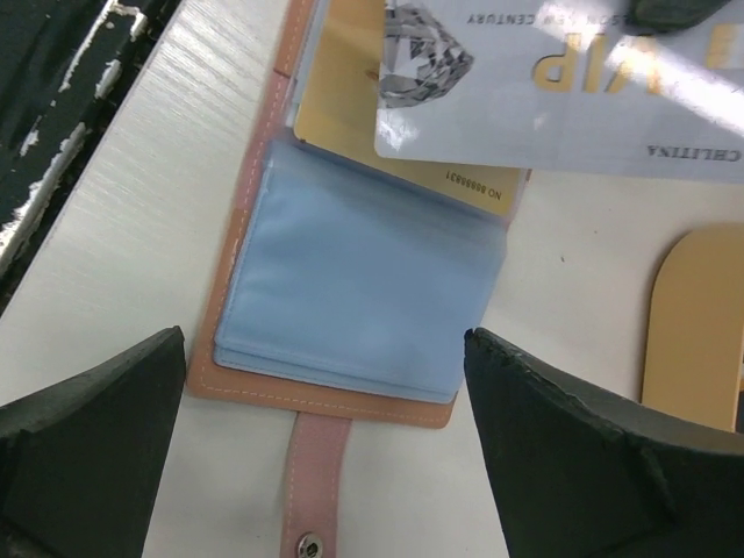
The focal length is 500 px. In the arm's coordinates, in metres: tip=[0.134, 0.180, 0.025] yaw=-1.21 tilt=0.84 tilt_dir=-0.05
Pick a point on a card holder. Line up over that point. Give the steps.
Card holder: pixel (369, 262)
Going straight down, the gripper lands at: (307, 328)
Error right in the image ≈ 0.022 m
Error up in the image ≈ 0.021 m
Image right, in the arm's axes = (cos(yaw), sin(yaw)) = (cos(-1.21), sin(-1.21)) = (0.353, -0.936)
Image up, in the arm's axes = (-sin(yaw), cos(yaw)) = (0.936, 0.353)
Move = error right × image right + error up × image up = 0.022 × (0.353, -0.936) + 0.021 × (0.936, 0.353) = (0.027, -0.013) m
Target = tip + move = (0.134, 0.180) + (0.027, -0.013) = (0.161, 0.167) m
Length of the move = √(0.027² + (-0.013)²) = 0.030 m
Lined up before moving (within 0.02 m)? 0.030 ≥ 0.02, so no
